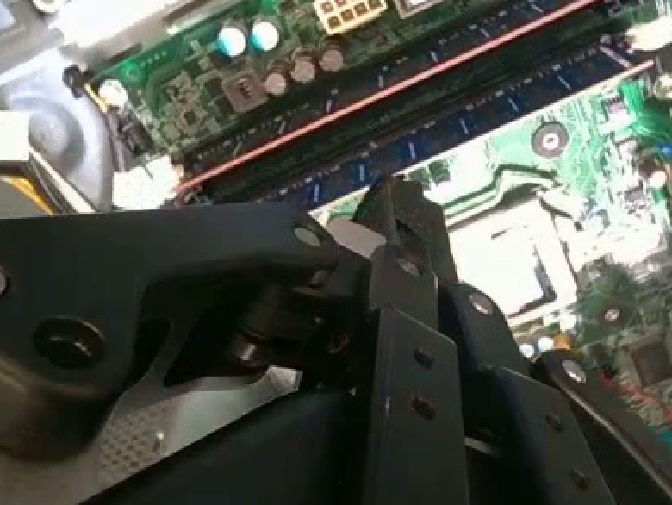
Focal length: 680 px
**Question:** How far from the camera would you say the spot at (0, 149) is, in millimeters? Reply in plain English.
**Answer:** I'd estimate 199 millimetres.

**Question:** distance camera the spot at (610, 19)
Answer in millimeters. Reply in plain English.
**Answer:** About 192 millimetres.

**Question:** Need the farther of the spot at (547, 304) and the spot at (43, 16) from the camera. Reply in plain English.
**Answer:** I think the spot at (547, 304).

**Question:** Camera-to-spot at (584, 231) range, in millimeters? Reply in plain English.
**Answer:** Approximately 233 millimetres.

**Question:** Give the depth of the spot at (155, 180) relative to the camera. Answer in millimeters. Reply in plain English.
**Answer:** Roughly 230 millimetres.

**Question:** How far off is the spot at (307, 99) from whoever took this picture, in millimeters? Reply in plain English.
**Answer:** I'd say 204 millimetres.

